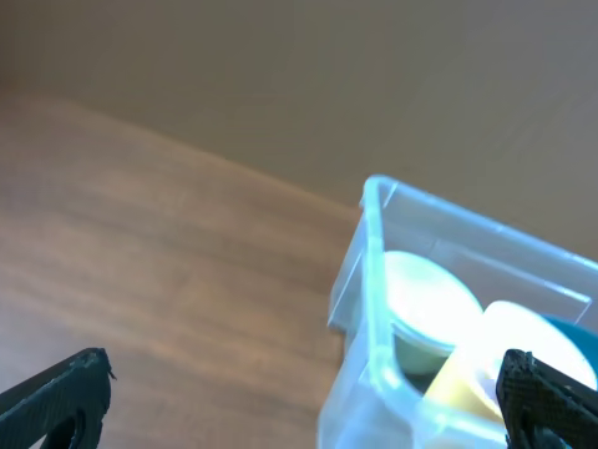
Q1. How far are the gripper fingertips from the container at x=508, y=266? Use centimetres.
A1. 39.6 cm

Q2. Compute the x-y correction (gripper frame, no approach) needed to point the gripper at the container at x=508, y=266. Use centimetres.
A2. 21.5 cm right; 15.5 cm down

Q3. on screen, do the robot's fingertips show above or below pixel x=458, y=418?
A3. above

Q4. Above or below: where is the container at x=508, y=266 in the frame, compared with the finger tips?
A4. above

